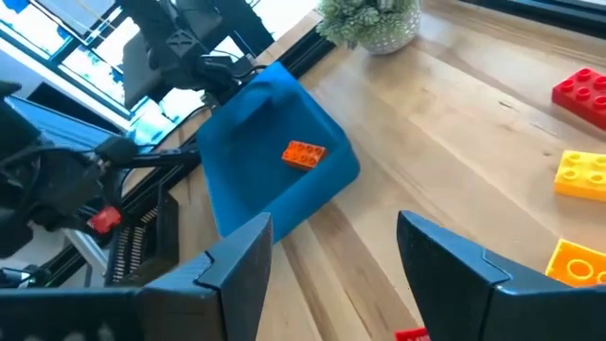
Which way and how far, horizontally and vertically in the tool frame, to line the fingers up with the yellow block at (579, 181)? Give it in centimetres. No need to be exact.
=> 20 cm right / 4 cm down
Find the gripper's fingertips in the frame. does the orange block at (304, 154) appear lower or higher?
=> higher
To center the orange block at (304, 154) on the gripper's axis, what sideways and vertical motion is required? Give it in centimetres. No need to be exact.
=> 2 cm left / 7 cm down
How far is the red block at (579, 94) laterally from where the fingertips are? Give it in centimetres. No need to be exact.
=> 23 cm right
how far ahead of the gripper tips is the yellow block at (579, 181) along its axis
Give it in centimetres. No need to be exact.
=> 13 cm
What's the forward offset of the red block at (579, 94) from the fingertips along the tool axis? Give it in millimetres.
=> 186 mm
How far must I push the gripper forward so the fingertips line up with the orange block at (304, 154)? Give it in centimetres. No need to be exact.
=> 31 cm
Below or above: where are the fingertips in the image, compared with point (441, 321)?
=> above
